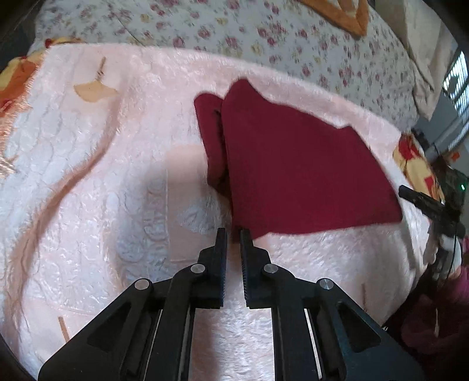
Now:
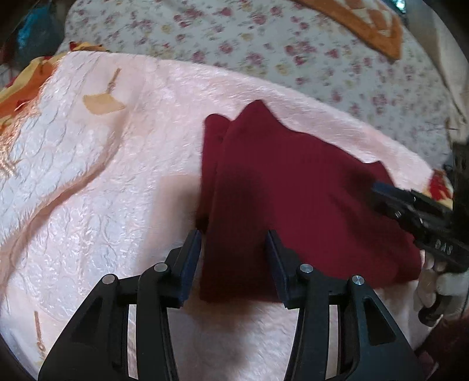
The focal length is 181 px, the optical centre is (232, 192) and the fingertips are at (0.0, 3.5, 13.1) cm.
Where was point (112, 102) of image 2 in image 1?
[104, 89]
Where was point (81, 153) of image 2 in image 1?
[82, 139]
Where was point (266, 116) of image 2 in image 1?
[251, 92]
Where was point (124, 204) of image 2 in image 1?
[137, 178]
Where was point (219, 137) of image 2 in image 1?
[211, 112]
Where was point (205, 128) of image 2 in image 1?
[198, 104]
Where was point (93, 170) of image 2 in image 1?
[97, 153]
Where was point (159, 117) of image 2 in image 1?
[149, 99]
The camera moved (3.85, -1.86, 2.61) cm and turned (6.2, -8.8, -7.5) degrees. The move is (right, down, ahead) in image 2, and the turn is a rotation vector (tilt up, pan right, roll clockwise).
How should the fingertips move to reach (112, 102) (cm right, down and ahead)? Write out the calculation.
In image 1: (104, 89)
Lens distortion: large, but it mostly cancels out here
Without the rotation = (104, 89) rotated by (-6.2, 8.8, 7.5) degrees = (158, 109)
Parallax in x = 158 - 112 = 46 px
Pixels from centre = 158 - 232 = -74 px
Depth = (focal length · move right - pixels from centre · move ahead) / parallax = (181 · 3.85 - (-74) · 2.61) / 46 = (696.85 - (-193.14)) / 46 = 889.99 / 46 = 19.3 cm
Right of the camera ≈ -17.2 cm
Down from the camera ≈ -12.8 cm
From the fingertips = (right, down, depth) - fingertips = (-17.2, -12.8, 19.3) - (0.0, 3.5, 13.1) = (-17.2, -16.3, 6.2) cm
Between the fingers? no
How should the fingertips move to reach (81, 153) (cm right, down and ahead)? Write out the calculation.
In image 1: (82, 139)
Lens distortion: too large to triangulate
Estimated depth ≈ 15.6 cm
Right of the camera ≈ -18.1 cm
Down from the camera ≈ -4.6 cm
From the fingertips = (right, down, depth) - fingertips = (-18.1, -4.6, 15.6) - (0.0, 3.5, 13.1) = (-18.1, -8.1, 2.5) cm
Between the fingers? no
